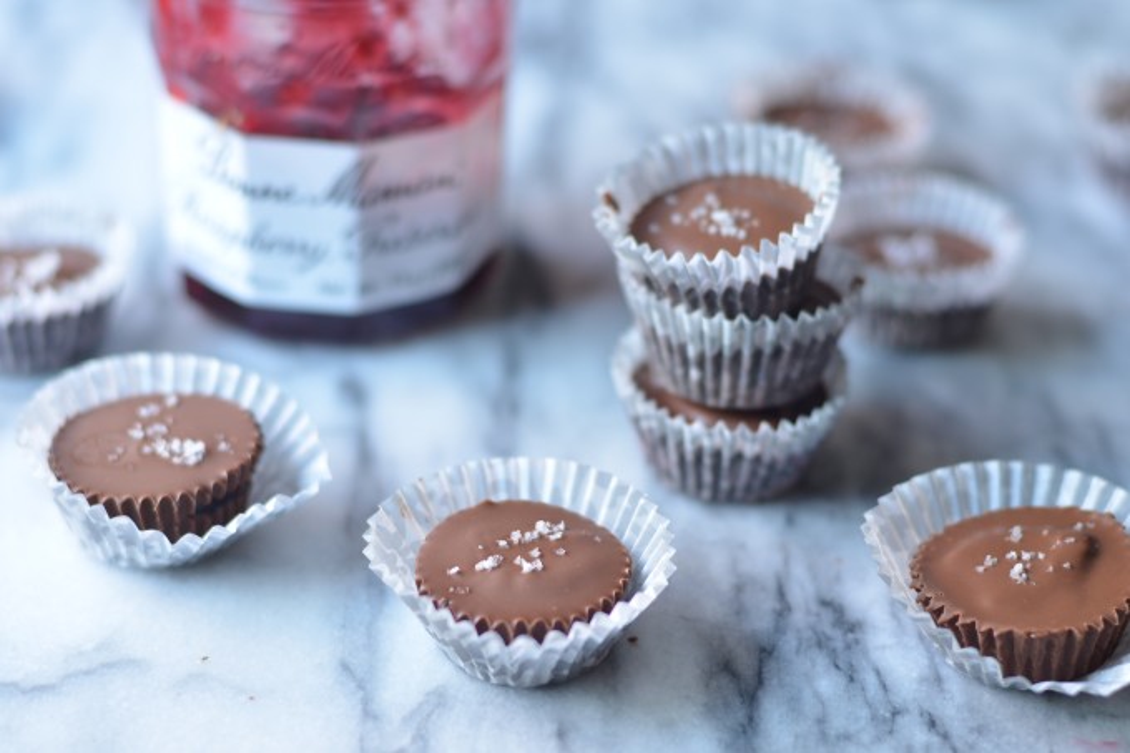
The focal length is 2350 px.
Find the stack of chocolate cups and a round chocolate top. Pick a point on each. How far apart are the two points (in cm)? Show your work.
Stack of chocolate cups: at (728, 306), depth ≈ 41.5 cm
Round chocolate top: at (522, 567), depth ≈ 39.2 cm
Offset across the image ≈ 5.7 cm
Depth offset = 41.5 − 39.2 = 2.3 cm
Distance = √(offset across the image² + depth offset²) = √(5.7² + 2.3²) = 6.1 cm
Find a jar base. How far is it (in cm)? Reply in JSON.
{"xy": [346, 323], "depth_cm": 46.9}
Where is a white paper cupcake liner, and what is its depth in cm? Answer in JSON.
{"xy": [183, 376], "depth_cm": 44.0}
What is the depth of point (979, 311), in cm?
48.0
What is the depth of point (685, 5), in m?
0.618
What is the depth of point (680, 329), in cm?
41.7
